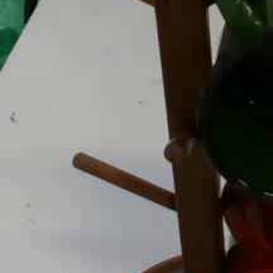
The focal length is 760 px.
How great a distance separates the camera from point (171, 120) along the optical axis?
1.209 feet

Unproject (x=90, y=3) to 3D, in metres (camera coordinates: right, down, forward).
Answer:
(-0.053, -0.158, 0.933)

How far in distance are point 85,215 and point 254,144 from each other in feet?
0.925

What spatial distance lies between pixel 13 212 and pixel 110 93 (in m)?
0.180

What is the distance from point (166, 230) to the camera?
0.613 meters

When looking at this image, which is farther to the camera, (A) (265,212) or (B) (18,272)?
(B) (18,272)

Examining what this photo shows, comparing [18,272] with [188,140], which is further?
[18,272]

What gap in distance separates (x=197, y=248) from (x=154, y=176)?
9.62 inches

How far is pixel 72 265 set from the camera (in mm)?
597

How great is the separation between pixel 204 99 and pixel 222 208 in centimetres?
9.8

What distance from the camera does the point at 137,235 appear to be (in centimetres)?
61.2

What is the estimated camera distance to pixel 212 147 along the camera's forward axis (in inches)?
13.74

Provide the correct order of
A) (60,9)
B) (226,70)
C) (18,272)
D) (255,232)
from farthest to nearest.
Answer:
(60,9) → (18,272) → (255,232) → (226,70)

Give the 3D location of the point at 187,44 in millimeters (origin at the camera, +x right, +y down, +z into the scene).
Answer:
(23, -41, 344)

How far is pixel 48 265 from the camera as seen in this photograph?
60.0cm

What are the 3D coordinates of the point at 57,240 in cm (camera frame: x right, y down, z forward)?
(-6.2, 8.3, 62.1)

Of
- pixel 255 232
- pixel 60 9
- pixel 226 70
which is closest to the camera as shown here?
pixel 226 70

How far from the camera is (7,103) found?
0.785 meters

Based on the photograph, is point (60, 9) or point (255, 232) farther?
point (60, 9)

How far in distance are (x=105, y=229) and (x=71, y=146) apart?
11.9 cm

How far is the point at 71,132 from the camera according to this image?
28.90 inches

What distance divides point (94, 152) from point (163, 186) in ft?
0.274

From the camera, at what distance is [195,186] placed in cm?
39.6
